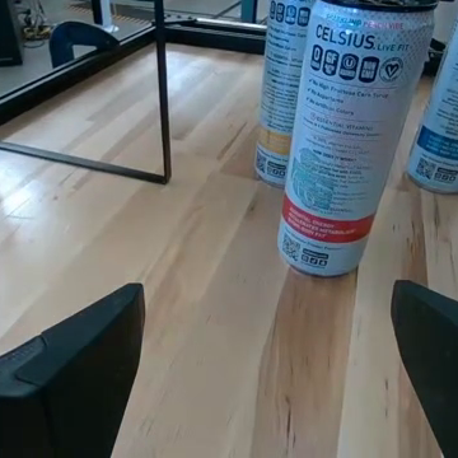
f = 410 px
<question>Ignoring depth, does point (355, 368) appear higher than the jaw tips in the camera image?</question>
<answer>no</answer>
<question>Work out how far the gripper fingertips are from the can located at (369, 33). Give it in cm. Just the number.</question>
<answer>13.0</answer>
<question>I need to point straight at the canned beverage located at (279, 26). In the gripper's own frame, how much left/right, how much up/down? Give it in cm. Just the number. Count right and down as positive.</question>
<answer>[2.3, -9.2]</answer>
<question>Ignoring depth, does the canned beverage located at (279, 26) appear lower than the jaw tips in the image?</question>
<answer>no</answer>
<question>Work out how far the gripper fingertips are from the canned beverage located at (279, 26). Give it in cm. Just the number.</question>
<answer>23.5</answer>
